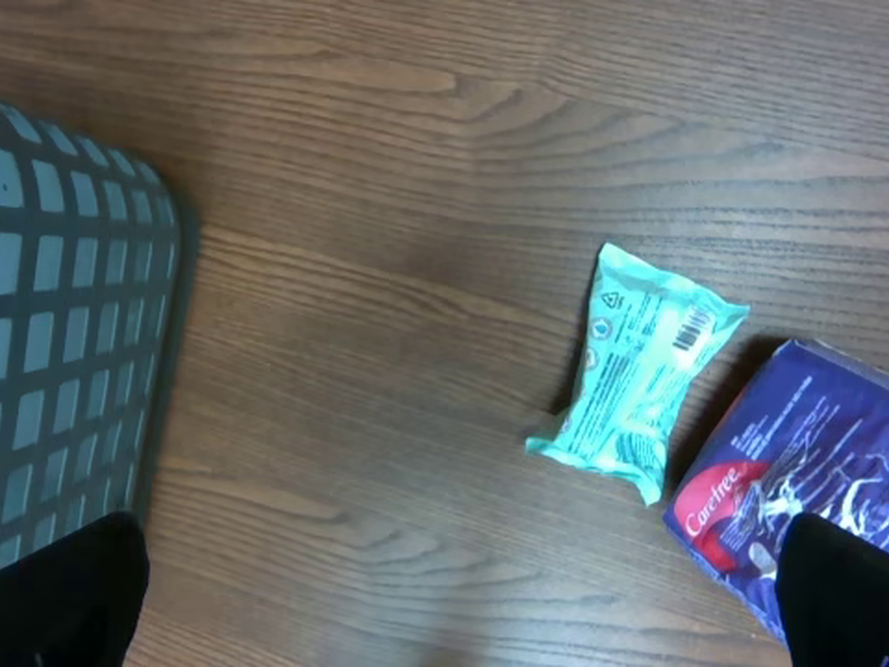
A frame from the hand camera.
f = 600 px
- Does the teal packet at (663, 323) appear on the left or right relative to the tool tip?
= right
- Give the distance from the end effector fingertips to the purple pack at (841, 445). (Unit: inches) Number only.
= 9.8
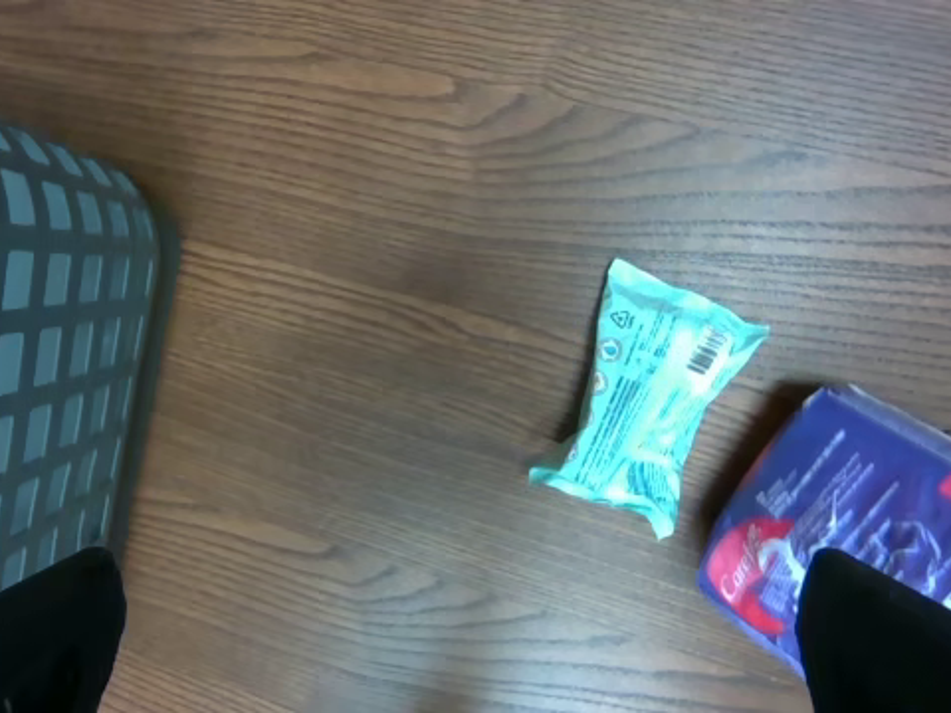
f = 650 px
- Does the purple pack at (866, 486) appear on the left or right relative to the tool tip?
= right
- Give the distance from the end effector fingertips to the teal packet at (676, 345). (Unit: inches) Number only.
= 10.3
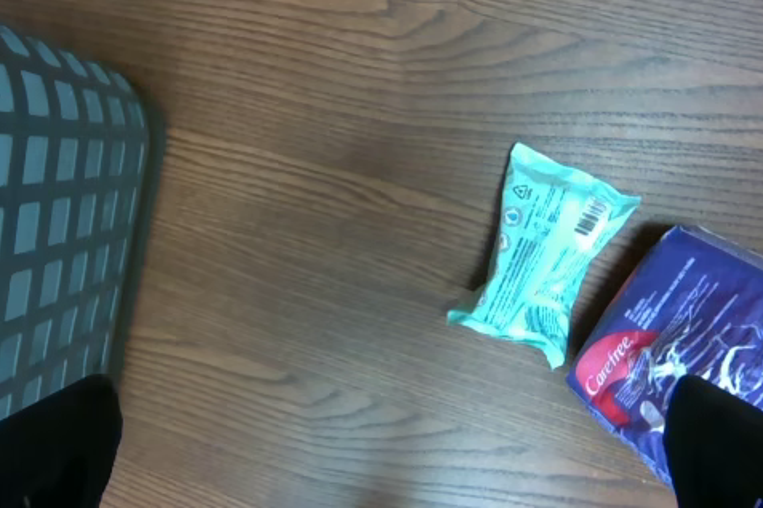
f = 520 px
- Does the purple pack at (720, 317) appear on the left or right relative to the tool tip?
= right
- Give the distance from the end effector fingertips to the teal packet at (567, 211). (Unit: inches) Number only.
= 10.4
